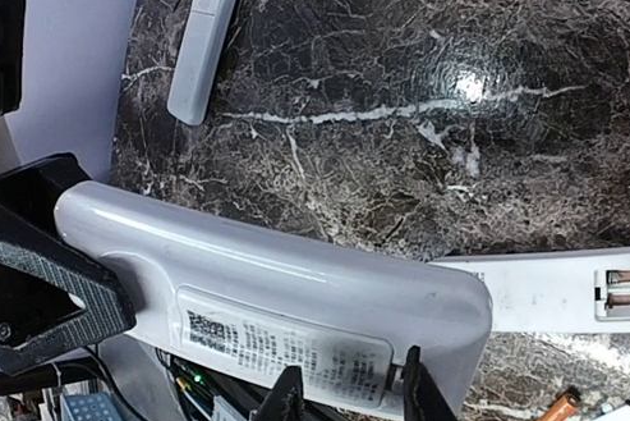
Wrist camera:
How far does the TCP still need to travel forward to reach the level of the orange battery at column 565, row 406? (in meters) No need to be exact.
Around 0.04 m to go.
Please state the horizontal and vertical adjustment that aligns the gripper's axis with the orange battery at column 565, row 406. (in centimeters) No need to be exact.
Move 10 cm to the right and 10 cm down.
